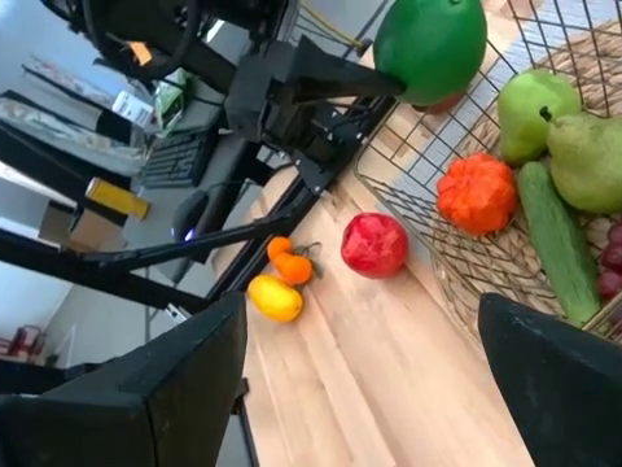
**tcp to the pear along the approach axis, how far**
21.2 cm.

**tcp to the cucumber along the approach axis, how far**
22.3 cm.

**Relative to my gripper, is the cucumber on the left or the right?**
Right.

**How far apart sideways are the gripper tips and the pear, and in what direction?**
19.4 cm to the right.

